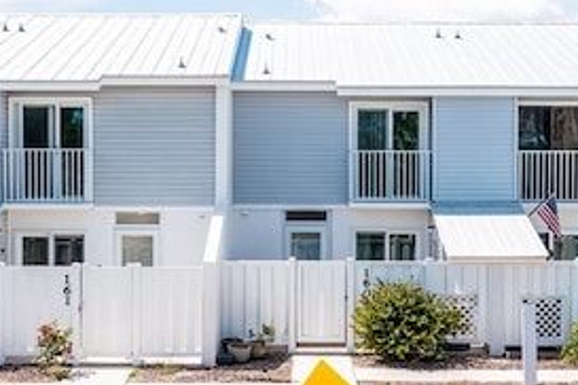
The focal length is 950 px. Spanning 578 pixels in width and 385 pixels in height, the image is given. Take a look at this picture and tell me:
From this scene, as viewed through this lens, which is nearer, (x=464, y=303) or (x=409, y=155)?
(x=464, y=303)

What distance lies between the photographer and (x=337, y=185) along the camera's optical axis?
21.8m

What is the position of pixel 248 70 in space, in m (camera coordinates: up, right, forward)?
(2.86, -0.94, 22.25)

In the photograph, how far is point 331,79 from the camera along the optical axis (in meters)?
21.8

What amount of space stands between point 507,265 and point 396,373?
3333 millimetres

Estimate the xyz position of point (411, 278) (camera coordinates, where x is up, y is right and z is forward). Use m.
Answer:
(-1.58, 2.27, 17.63)

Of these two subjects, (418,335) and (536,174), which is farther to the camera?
(536,174)

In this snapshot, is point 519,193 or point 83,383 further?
point 519,193

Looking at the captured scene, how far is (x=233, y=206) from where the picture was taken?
21.6 metres

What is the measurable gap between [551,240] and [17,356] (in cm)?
1159

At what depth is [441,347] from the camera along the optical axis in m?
16.8

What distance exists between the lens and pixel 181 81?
67.0 ft

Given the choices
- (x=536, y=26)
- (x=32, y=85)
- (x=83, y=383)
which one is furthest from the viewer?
(x=536, y=26)

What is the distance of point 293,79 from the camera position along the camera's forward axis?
70.9ft

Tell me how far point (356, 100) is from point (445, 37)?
16.2ft

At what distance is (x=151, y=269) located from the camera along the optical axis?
16.7 meters

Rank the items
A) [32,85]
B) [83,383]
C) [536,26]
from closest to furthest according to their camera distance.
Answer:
[83,383]
[32,85]
[536,26]

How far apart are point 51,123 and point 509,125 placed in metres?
10.2

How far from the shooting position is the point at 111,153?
68.9 ft

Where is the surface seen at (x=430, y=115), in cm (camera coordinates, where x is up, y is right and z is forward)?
(176, 323, 2158)

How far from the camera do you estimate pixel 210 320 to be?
16.4 m

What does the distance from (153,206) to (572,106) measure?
9.88m

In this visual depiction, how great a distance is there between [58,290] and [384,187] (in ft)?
26.9
